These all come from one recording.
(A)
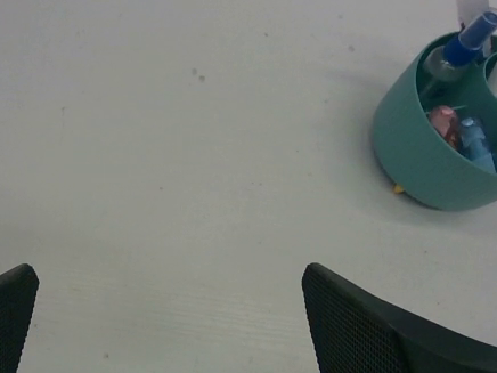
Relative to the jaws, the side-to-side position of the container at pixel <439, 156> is 21.4 cm right.
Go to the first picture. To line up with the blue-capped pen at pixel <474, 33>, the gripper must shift right.
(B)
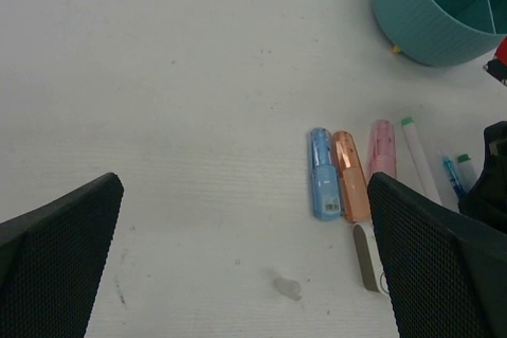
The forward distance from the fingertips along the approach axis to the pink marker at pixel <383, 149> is 17.2 cm.
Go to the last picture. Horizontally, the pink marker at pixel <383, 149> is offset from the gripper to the right.
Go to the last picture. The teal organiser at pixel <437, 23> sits 29.6 cm from the gripper's fingertips.
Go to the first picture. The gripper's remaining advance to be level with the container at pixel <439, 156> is 19.8 cm.
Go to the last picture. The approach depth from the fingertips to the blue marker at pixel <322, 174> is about 14.2 cm.
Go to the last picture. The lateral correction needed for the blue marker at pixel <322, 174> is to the right.
